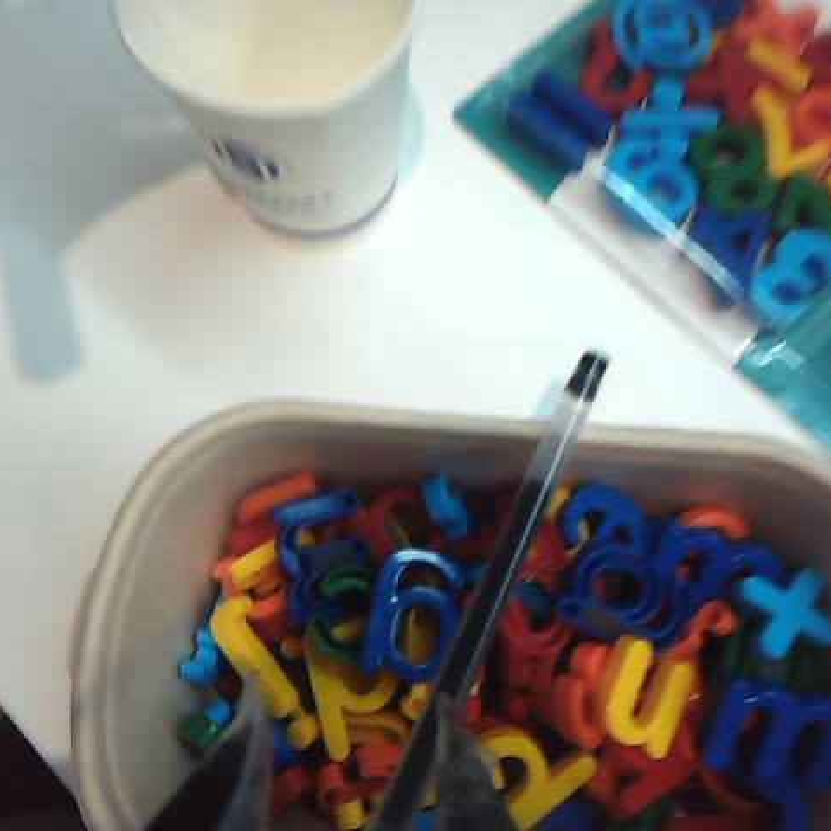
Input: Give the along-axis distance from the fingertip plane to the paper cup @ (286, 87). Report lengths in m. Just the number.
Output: 0.214
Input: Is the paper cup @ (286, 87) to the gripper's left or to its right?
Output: left
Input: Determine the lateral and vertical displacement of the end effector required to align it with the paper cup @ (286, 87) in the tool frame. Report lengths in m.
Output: 0.040 to the left, 0.037 up
